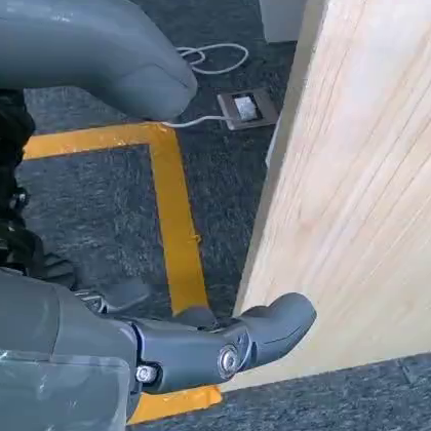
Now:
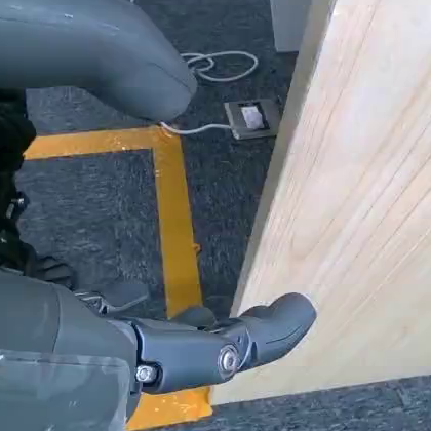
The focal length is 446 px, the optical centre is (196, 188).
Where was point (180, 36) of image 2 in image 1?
[170, 30]
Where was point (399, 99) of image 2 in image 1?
[402, 57]
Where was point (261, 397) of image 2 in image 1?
[269, 382]
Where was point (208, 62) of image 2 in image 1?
[200, 55]
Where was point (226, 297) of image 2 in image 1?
[229, 285]
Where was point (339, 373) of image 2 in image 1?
[345, 352]
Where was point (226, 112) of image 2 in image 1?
[219, 103]
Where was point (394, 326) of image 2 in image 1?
[398, 300]
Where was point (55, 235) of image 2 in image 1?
[56, 233]
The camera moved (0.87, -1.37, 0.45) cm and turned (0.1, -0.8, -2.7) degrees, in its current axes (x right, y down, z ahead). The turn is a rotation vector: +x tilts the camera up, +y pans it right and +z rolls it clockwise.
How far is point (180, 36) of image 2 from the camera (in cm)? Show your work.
Match in image 1: (170, 30)
Lens distortion: small
Corrected for the turn = (170, 30) rotated by (-0.1, 0.8, 2.7) degrees = (184, 30)
Disparity in y = 30 - 36 = -6 px, too small to triangulate
Estimated depth ≈ 110.9 cm
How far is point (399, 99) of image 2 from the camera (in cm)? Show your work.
Match in image 1: (402, 57)
Lens distortion: small
Corrected for the turn = (402, 57) rotated by (-0.1, 0.8, 2.7) degrees = (415, 67)
Disparity in y = 67 - 99 = -32 px
Pixels from centre = 67 - 188 = -121 px
Depth = (focal length × move down - pixels from centre × move ahead) / disparity = (446 × (-1.37) - (-121) × 0.45) / (-32) = (-611.02 - (-54.45)) / (-32) = -556.57 / (-32) = 17.4 cm
